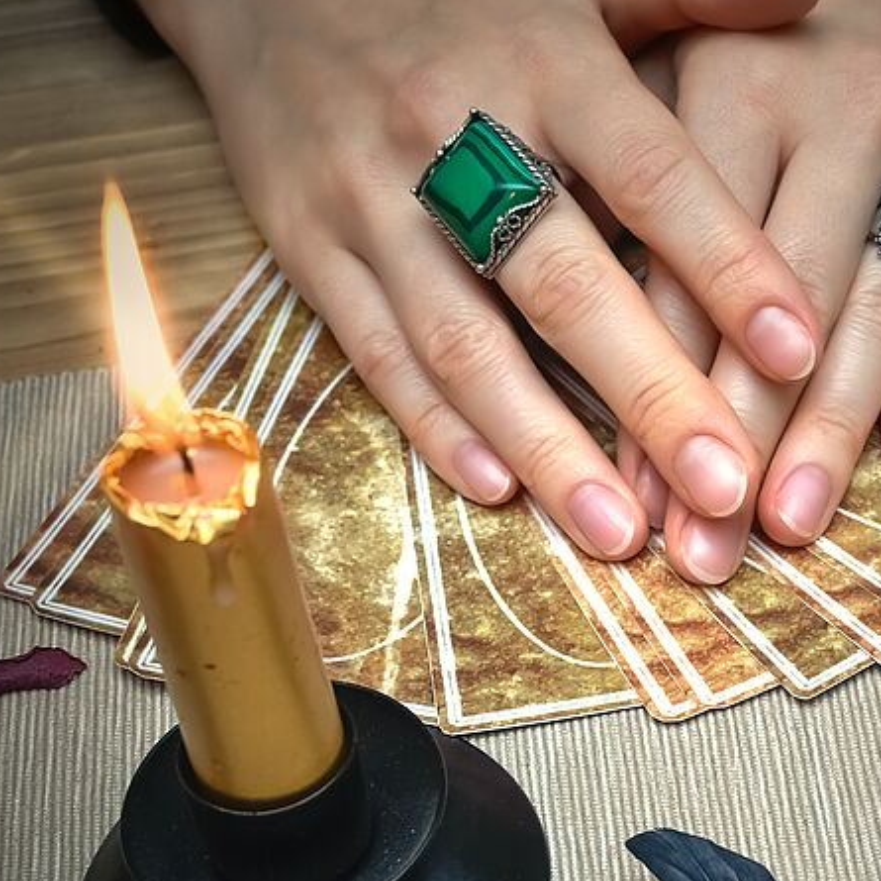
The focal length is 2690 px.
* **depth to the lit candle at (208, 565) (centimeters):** 43.7
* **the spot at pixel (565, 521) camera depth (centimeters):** 62.2
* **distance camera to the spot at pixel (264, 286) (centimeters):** 69.2
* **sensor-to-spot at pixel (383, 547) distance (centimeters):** 62.5
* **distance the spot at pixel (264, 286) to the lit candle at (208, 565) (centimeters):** 27.0
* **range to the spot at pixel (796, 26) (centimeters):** 67.9
